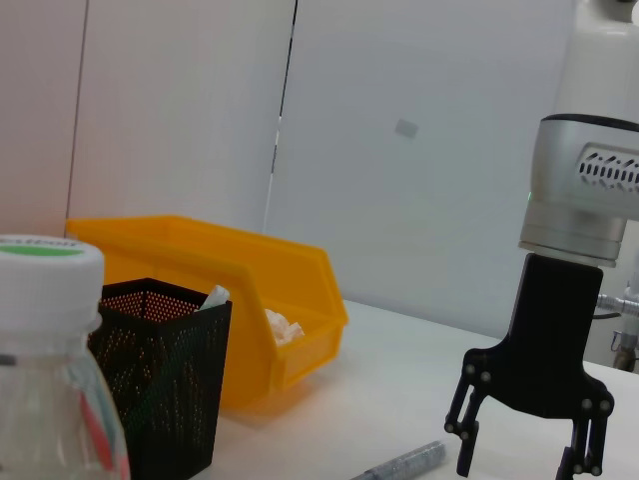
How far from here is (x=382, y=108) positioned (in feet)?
2.88

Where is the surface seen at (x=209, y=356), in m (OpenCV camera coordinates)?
(-0.063, 0.069, 0.371)

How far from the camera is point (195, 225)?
629mm

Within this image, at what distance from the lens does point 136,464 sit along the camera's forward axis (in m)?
0.34

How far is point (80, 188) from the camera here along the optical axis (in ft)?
1.96

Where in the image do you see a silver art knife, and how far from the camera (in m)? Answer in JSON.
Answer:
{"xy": [407, 460], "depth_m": 0.420}

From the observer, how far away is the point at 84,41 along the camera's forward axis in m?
0.56

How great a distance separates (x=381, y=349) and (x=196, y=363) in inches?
14.76

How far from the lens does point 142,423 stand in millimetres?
333

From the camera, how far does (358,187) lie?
0.90 metres

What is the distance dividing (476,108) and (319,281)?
0.41 m

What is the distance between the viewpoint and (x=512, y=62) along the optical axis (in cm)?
81.0

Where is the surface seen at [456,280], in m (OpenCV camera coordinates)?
(0.203, 0.053, 0.859)

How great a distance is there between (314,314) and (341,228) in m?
0.36

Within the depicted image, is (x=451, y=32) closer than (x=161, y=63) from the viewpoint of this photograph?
No

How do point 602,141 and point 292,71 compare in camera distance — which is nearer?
point 602,141

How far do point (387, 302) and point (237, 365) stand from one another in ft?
1.51

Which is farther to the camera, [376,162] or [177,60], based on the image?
[376,162]
